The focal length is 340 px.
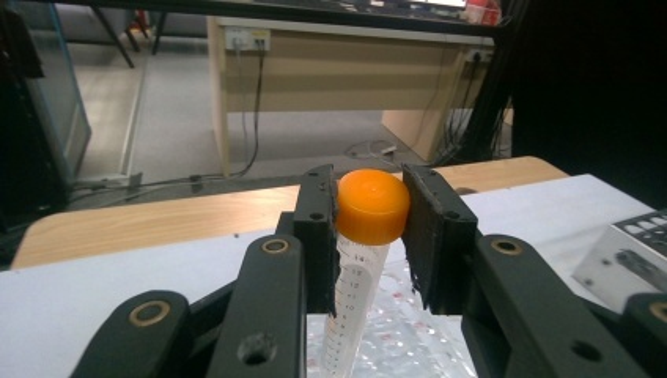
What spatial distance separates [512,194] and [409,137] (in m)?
1.736

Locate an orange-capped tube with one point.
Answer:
(357, 252)

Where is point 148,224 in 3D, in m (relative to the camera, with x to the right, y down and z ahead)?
(-0.205, 0.039, 0.378)

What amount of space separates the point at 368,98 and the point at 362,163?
0.413m

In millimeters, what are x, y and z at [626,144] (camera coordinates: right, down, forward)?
(900, -138, 1037)

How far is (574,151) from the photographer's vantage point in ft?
3.958

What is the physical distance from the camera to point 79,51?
298.1 centimetres

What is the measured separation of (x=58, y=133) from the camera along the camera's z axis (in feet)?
3.969

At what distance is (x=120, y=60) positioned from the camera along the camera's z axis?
2.909 m

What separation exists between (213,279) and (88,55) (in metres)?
3.497

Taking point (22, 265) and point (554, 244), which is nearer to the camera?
point (22, 265)

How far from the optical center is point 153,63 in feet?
9.665

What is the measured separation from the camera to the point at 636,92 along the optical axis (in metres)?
0.987

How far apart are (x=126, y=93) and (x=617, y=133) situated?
2.680m

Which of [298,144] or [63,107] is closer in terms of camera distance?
[63,107]

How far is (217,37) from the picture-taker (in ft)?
4.246

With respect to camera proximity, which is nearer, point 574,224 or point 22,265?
point 22,265

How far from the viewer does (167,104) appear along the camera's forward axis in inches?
89.04
